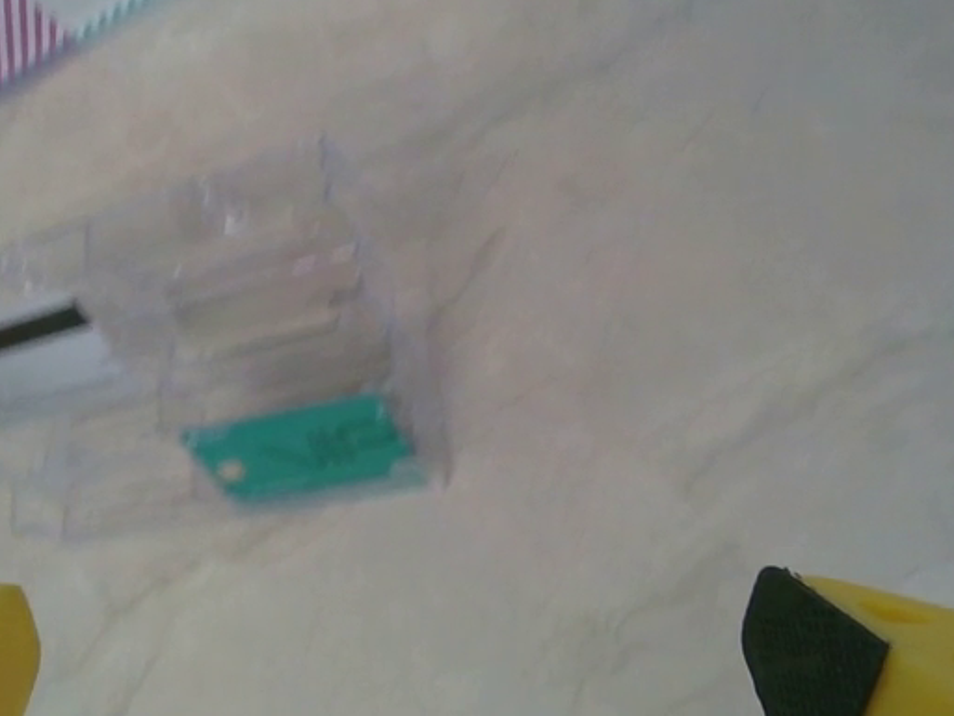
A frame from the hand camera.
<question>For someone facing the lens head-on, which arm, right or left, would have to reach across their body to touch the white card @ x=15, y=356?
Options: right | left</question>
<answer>left</answer>
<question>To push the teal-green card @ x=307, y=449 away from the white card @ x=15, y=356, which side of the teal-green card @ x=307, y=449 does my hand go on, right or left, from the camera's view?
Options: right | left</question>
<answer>left</answer>
